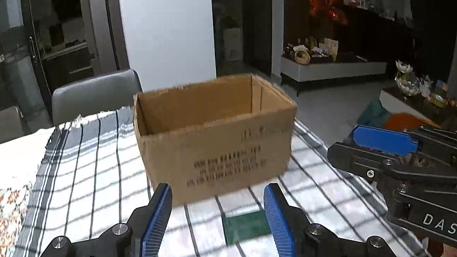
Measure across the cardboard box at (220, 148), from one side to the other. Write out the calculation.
True size: about 20.2 cm
Edges: (208, 81), (229, 191)
Size in the image = sqrt((229 - 208)^2 + (191 - 81)^2) = 112 px
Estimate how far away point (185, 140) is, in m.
0.27
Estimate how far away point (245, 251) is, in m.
0.27
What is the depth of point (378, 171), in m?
0.10
